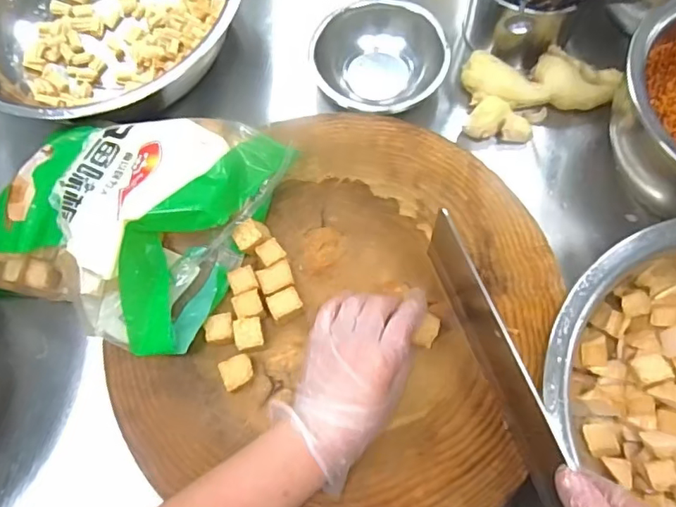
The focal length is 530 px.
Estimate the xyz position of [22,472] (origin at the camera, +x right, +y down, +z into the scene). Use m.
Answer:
(-0.315, 0.219, 0.523)

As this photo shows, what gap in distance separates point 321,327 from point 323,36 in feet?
1.257

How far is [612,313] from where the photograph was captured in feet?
1.744

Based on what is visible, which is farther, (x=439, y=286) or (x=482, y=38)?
(x=482, y=38)

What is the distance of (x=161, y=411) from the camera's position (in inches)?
17.93

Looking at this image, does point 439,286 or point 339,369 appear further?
point 439,286

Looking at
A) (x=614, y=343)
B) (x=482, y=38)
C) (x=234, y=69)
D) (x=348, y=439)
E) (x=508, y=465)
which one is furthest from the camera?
(x=234, y=69)

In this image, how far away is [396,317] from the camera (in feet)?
1.410

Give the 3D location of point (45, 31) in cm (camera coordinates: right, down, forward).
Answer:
(-39.1, -29.7, 70.2)

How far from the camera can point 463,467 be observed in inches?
16.99

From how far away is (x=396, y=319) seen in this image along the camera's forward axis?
0.429m

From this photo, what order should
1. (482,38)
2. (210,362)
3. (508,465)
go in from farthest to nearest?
(482,38), (210,362), (508,465)

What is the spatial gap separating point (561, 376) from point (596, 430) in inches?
4.29

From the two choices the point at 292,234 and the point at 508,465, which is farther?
the point at 292,234

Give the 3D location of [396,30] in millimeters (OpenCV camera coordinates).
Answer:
(70, -266, 633)

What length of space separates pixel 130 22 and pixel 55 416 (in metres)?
0.506

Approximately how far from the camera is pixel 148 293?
445 millimetres

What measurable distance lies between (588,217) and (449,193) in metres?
0.262

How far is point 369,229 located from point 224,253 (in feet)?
0.457

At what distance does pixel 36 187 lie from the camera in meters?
0.511

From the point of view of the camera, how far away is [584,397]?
0.521 m

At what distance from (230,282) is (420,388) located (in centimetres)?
19.0

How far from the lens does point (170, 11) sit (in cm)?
69.4
